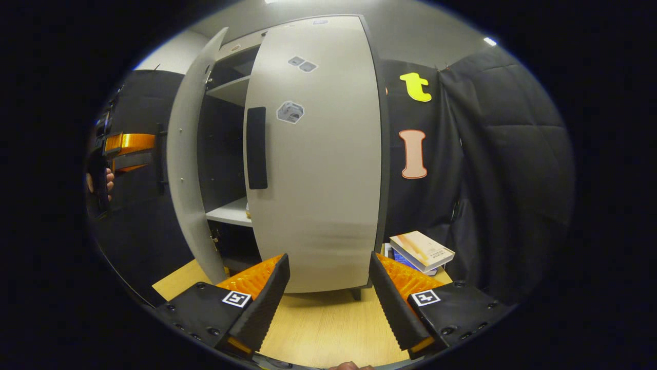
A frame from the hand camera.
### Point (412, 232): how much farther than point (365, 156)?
Around 42 centimetres

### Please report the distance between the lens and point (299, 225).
Around 28 centimetres

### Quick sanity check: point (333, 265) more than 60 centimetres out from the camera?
No

